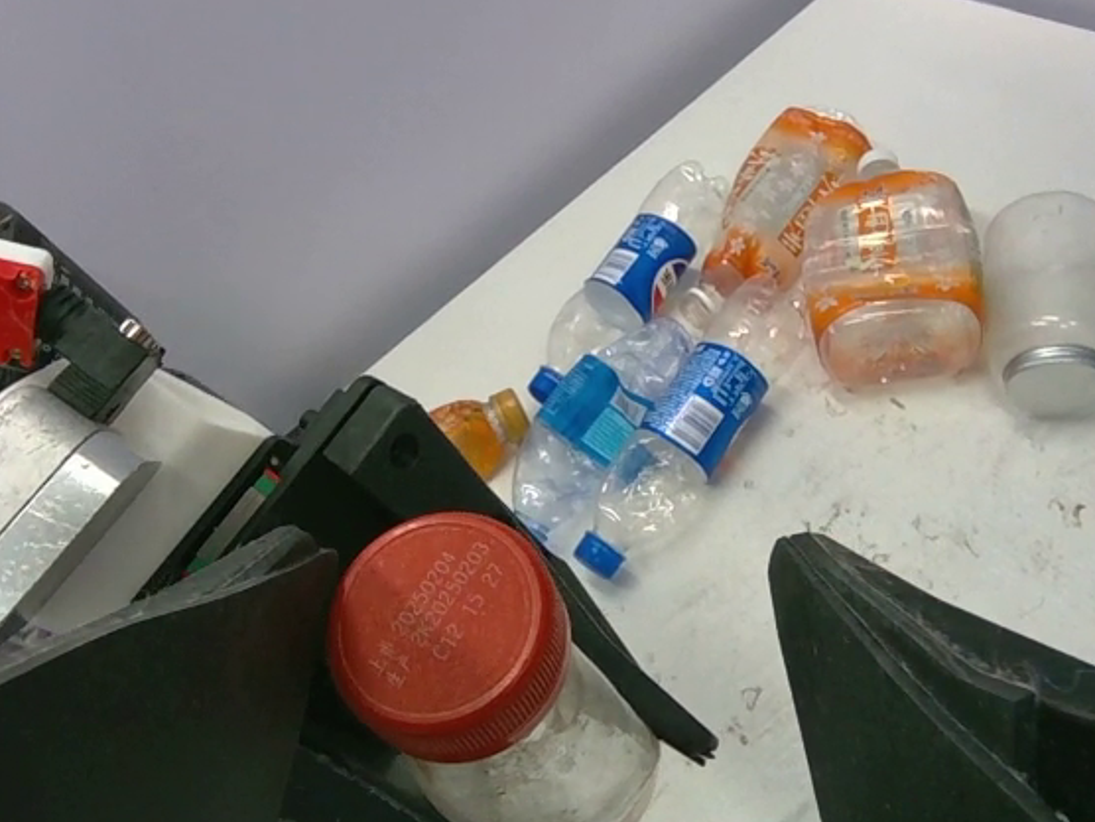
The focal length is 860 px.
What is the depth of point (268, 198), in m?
0.711
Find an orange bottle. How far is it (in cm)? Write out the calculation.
Position in the image: (893, 261)
Edge pixels: (803, 278), (980, 253)
Apparent span = √((980 − 803)² + (278 − 253)²) = 179 px
Actual span ≈ 10.7 cm
Distance = focal length × actual span ÷ apparent span = 860 × 10.7 ÷ 179 = 51.4 cm
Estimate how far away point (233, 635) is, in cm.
10.8
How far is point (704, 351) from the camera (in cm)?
57.3
